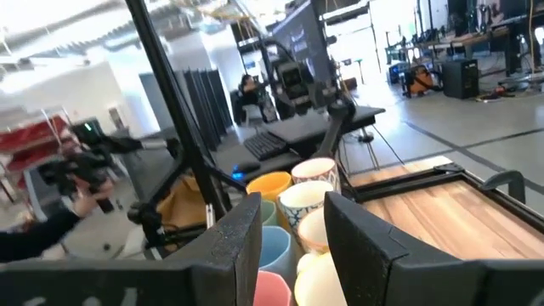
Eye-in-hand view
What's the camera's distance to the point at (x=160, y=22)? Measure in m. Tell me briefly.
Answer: 4.87 metres.
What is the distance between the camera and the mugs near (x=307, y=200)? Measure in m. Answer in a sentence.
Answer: I'd estimate 0.39 metres.
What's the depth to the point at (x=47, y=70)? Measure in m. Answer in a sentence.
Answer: The point at (x=47, y=70) sits about 4.29 metres away.
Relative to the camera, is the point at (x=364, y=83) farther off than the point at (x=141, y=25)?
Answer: Yes
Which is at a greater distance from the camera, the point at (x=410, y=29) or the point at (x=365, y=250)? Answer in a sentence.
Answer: The point at (x=410, y=29), it's more distant.
